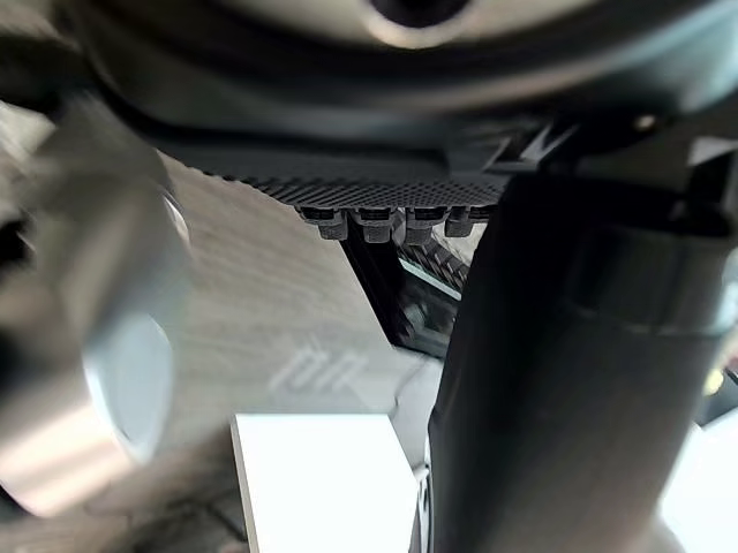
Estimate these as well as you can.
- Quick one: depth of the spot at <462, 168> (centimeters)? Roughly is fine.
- Approximately 6 cm.
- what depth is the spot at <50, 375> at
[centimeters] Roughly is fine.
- Approximately 10 cm.
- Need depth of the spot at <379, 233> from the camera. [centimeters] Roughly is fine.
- Approximately 14 cm.
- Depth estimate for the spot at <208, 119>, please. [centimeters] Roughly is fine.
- Approximately 5 cm.
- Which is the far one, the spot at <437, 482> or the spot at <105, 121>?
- The spot at <105, 121>.
